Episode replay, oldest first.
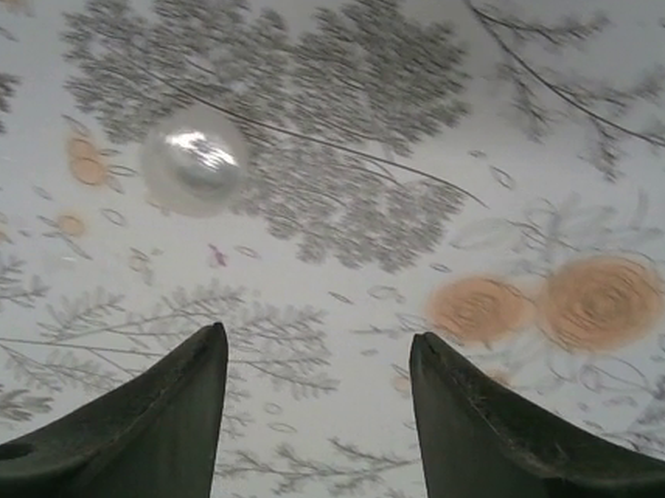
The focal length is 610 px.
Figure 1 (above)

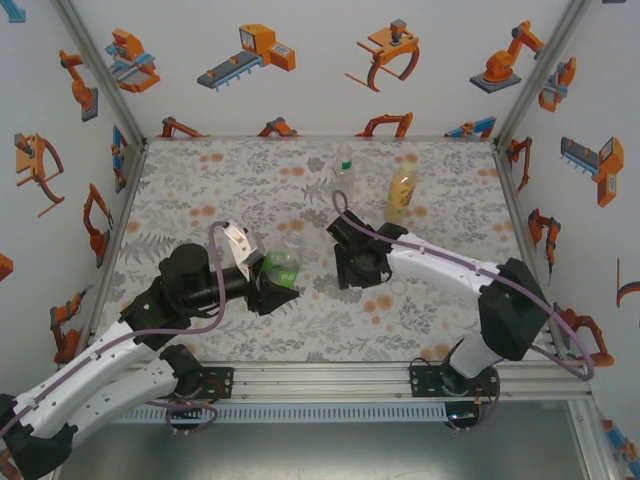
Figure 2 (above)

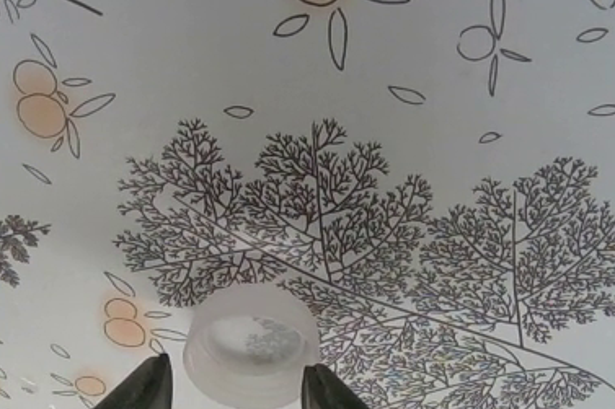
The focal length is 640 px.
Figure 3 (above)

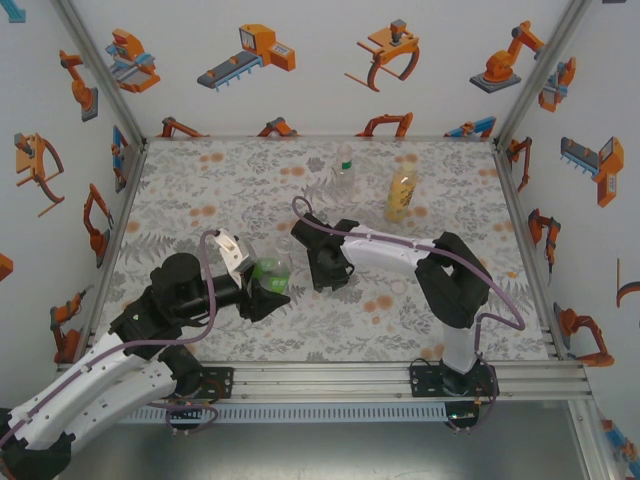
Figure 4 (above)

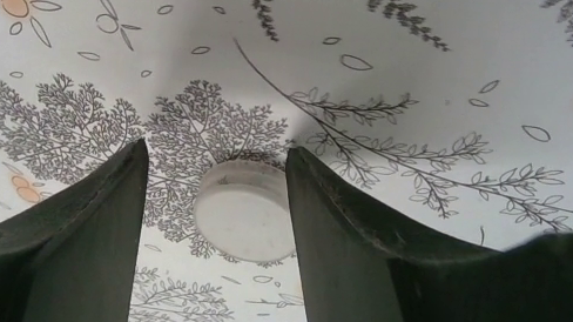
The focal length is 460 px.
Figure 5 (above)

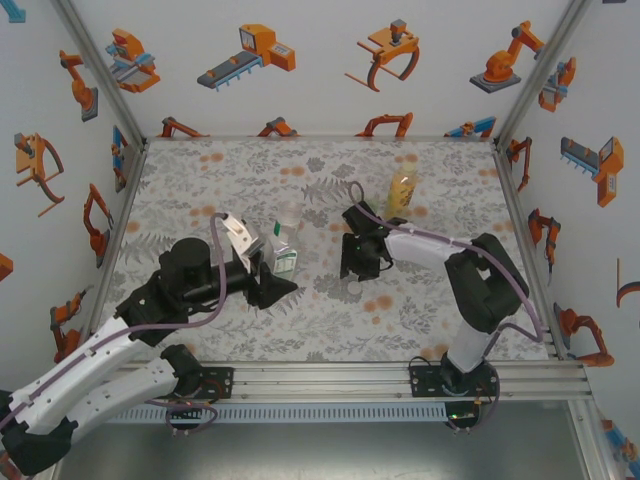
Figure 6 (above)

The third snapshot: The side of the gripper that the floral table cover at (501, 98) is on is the right.
